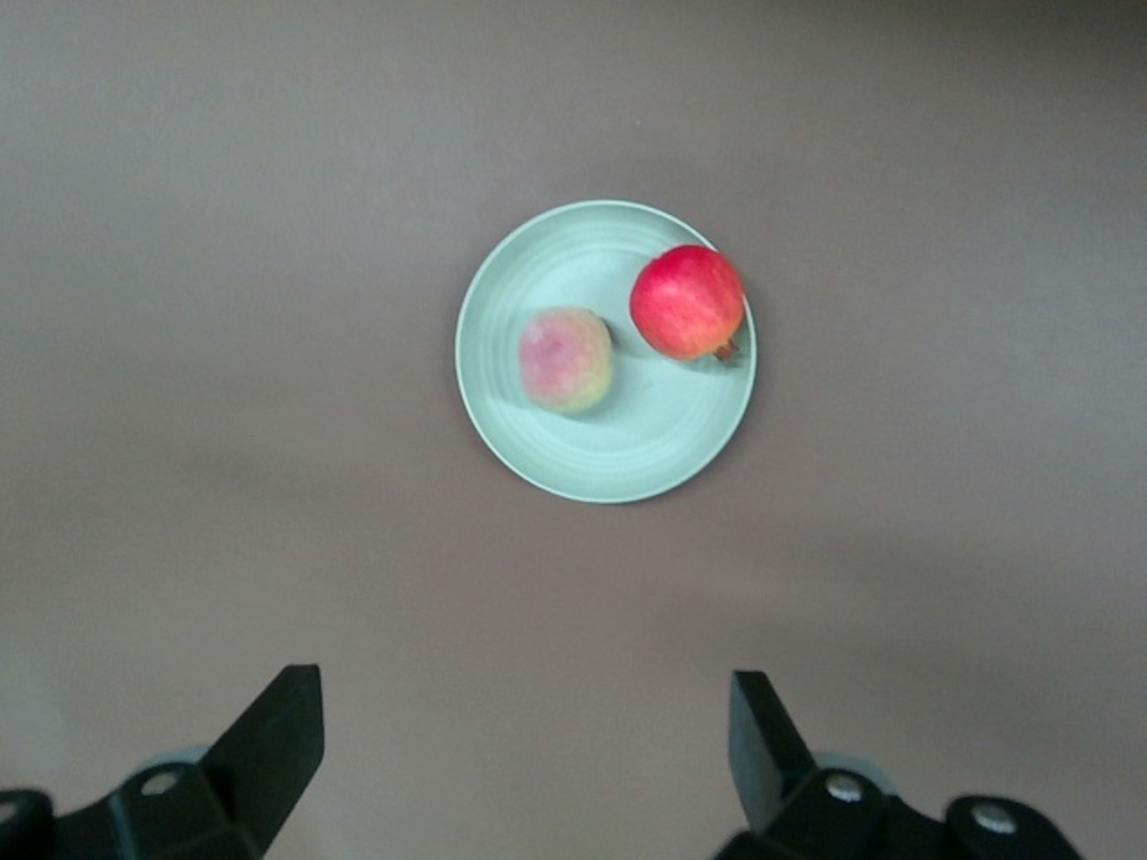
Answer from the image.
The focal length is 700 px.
Input: Let's figure out how wide the red fruit at [687, 300] is.
(A) 0.01 meters
(B) 0.02 meters
(C) 0.08 meters
(D) 0.03 meters
Output: (C) 0.08 meters
Input: Let's figure out how wide the pale pink-blushed fruit at [563, 344] is.
(A) 0.07 meters
(B) 0.05 meters
Output: (A) 0.07 meters
Input: What is the distance between the camera and the green plate?
(A) 0.54 meters
(B) 0.26 meters
Output: (A) 0.54 meters
